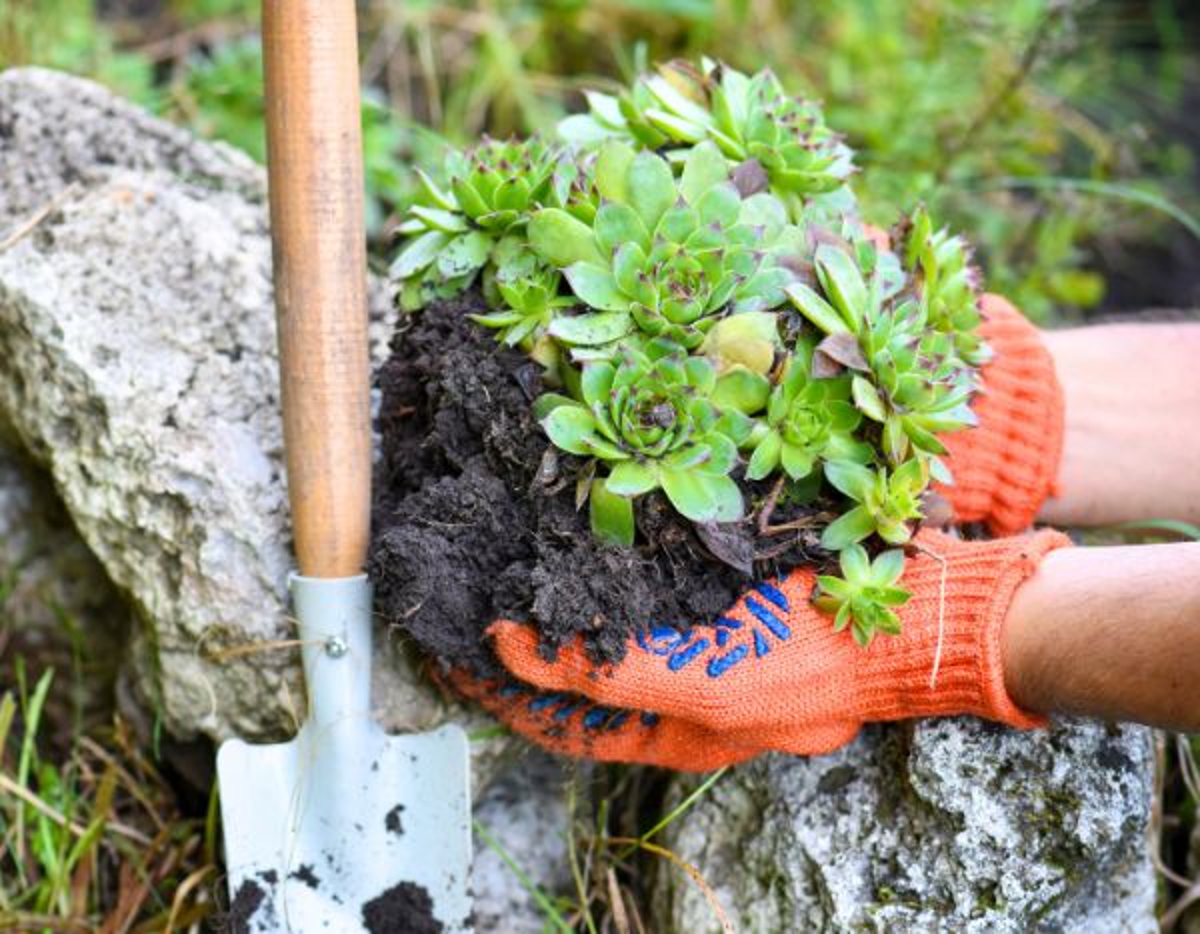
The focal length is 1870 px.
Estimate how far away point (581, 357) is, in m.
0.727
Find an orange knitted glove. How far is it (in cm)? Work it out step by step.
Position in the image: (815, 661)
Edges: (523, 681), (1067, 541)
Size in the image = √((1067 − 523)² + (681 − 541)²) = 562 px
Physical size ≈ 22.5 cm
Depth = focal length × physical size / size in the image = 1870 × 22.5 / 562 = 74.9 cm
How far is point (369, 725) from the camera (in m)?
0.830
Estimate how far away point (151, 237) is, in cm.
89.0
